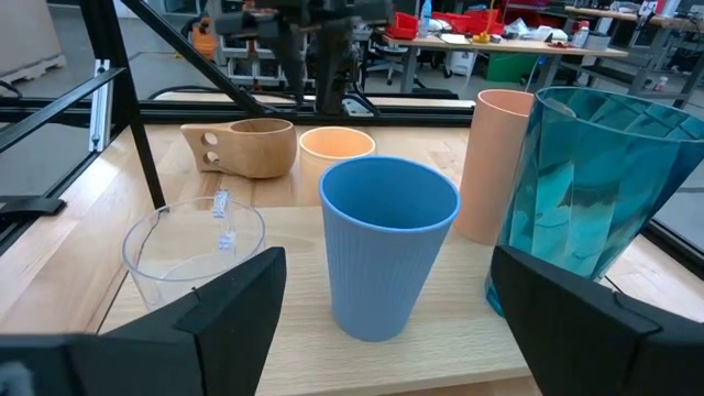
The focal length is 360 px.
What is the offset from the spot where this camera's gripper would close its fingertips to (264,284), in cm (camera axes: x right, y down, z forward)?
(-3.2, 0.2, -2.2)

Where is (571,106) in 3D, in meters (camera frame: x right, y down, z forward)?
(0.144, -0.062, 0.235)

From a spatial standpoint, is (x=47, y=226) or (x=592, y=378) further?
(x=47, y=226)

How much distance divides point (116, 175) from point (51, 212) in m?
0.100

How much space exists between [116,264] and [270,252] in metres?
0.323

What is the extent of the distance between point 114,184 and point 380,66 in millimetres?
3382

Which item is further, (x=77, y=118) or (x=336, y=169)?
(x=77, y=118)

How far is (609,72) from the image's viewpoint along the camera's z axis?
3394mm

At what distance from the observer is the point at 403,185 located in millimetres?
243

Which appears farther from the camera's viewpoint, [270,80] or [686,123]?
[270,80]

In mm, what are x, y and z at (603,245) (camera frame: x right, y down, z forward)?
(147, 27, 208)

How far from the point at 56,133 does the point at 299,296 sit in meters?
0.570

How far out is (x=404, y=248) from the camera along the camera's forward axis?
0.597 ft

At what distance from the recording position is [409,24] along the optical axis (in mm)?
2107

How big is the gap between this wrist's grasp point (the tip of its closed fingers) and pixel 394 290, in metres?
0.105

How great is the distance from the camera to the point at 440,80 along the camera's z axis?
12.357 feet

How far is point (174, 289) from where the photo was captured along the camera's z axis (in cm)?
16.9

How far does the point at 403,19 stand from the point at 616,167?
2.200 meters

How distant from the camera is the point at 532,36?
257.6 cm

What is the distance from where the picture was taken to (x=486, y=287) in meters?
0.288

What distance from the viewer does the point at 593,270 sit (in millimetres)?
221

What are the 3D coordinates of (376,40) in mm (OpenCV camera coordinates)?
(145, -1028, 2292)

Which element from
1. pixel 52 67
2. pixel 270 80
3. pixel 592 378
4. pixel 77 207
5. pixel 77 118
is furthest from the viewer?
pixel 52 67

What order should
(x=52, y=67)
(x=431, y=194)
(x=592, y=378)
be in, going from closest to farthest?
(x=592, y=378)
(x=431, y=194)
(x=52, y=67)

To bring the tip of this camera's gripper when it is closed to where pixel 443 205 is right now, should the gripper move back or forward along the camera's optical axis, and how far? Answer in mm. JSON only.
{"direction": "forward", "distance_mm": 106}

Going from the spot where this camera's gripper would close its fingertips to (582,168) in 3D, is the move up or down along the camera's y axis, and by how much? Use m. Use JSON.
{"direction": "up", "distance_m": 0.034}
